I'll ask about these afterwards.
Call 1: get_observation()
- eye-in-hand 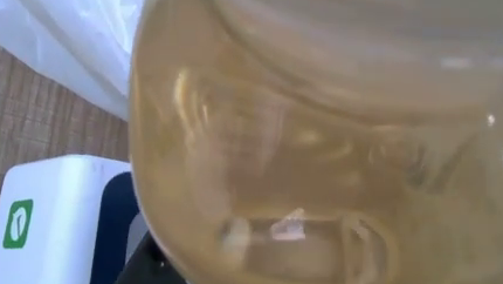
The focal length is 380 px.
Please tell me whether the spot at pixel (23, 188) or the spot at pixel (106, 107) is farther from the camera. The spot at pixel (106, 107).
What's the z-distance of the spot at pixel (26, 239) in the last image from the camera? 0.150 m.
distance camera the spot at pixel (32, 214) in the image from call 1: It's roughly 0.153 m from the lens.
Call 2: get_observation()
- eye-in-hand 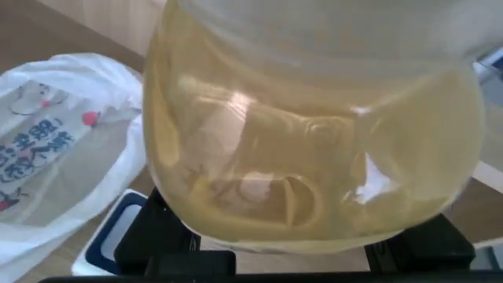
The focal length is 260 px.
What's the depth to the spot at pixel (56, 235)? 0.285 m or so.
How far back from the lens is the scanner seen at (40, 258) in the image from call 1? 0.142 m or so.
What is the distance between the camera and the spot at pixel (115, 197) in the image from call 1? Somewhere near 0.151 m.
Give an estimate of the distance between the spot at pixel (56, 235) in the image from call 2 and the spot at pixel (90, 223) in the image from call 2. Around 0.035 m.
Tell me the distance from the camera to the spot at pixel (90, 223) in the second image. About 0.313 m from the camera.
